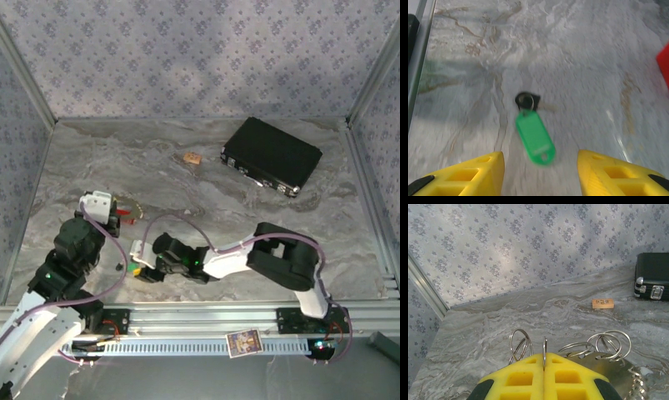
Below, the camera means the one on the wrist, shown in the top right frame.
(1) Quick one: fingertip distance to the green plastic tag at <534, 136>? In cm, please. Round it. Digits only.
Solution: 4
